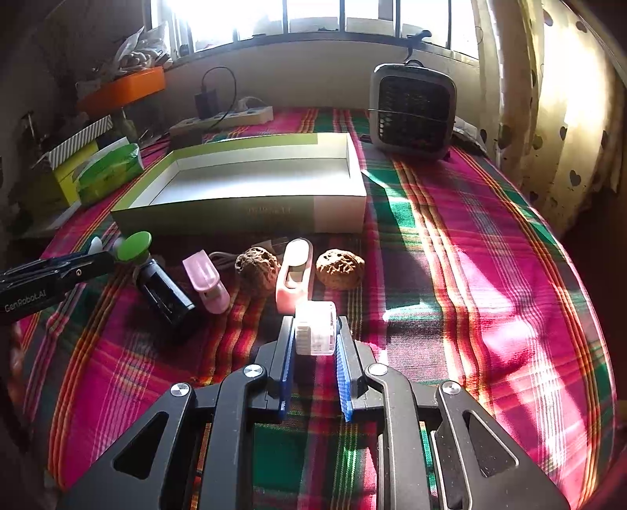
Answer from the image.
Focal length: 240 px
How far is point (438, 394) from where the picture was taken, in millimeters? 61 mm
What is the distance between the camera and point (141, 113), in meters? 0.437 m
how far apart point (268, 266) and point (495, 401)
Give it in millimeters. 161 mm
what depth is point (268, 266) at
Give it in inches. 5.5 in
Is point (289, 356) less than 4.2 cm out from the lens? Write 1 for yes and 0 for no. 0
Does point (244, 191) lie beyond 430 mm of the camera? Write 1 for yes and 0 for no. 0
